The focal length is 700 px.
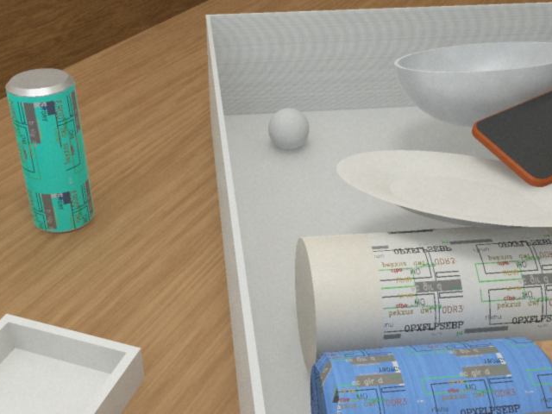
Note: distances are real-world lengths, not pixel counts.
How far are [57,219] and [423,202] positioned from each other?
31.0 centimetres

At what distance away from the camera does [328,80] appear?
0.801 meters

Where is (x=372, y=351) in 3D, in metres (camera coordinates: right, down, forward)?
(0.051, 0.077, 0.375)

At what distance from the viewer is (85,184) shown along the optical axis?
59.6 cm

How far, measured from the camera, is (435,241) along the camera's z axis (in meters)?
0.437

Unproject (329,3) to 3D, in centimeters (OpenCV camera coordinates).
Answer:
(9.2, -35.3, 121.7)

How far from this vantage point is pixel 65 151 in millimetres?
564

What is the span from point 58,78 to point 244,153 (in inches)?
9.09

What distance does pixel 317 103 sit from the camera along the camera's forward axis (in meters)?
0.815

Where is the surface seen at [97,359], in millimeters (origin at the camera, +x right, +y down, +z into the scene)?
(-117, 100, 454)

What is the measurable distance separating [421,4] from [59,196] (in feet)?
2.748

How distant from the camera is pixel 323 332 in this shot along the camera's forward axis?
0.409 meters

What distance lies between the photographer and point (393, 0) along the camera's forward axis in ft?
4.052

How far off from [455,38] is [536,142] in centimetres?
29.6

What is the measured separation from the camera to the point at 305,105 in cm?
81.4

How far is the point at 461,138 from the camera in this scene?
0.760m

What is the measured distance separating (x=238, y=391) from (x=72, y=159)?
0.248 meters
